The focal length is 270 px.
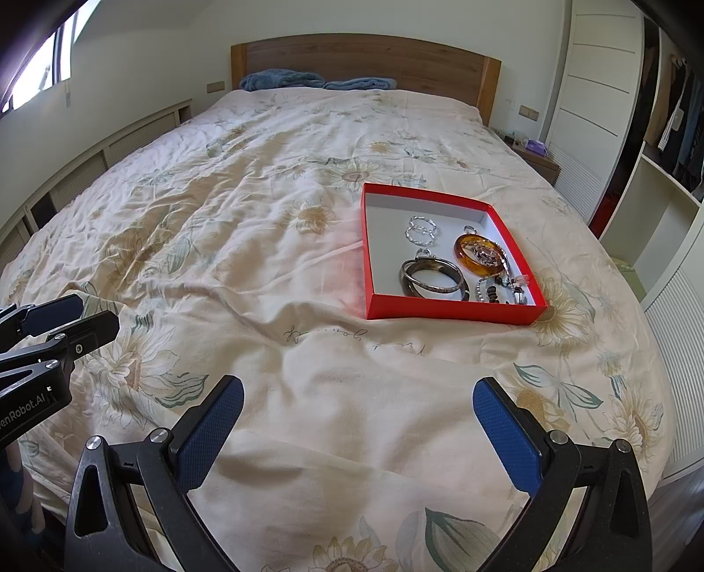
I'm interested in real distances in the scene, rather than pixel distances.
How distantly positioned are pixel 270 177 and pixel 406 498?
0.53 m

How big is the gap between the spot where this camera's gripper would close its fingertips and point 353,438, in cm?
7.9

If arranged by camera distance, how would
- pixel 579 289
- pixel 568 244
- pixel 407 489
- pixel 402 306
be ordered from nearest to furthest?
pixel 407 489 < pixel 402 306 < pixel 579 289 < pixel 568 244

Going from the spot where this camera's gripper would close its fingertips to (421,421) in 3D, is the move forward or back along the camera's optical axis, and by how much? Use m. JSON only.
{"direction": "forward", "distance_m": 0.051}

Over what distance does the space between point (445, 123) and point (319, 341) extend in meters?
1.21

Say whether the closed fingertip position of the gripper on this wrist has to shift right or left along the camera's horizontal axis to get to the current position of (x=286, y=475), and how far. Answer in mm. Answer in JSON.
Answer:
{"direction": "left", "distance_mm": 48}

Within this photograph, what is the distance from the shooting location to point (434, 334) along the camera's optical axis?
9.92 inches

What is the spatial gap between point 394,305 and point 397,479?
0.480 ft

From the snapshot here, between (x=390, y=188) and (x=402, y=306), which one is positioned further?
(x=390, y=188)

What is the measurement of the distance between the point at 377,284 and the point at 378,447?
0.553 ft

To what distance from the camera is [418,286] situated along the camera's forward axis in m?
0.29

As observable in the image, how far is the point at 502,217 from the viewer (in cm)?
40.9

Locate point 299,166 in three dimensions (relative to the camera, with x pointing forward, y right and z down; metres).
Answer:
(0.472, -0.114, -0.257)

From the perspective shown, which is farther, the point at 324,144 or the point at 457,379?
the point at 324,144

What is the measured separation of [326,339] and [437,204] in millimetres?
274

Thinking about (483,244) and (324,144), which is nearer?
(483,244)

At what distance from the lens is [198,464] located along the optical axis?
0.06 metres

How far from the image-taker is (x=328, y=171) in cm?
46.6

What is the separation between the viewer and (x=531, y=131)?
4.875 ft

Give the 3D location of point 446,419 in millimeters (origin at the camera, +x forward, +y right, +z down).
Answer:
(180, 65, 88)

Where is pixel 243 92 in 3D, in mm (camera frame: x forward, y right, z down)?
(1139, -678, -1217)

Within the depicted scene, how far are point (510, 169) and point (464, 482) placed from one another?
780 millimetres

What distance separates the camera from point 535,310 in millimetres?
257

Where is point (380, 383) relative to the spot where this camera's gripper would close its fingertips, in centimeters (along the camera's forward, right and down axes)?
(7.7, 1.6, 2.9)

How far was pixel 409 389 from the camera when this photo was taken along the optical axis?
201mm

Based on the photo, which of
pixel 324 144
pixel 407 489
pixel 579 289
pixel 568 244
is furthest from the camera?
pixel 324 144

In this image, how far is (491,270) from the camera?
0.32 m
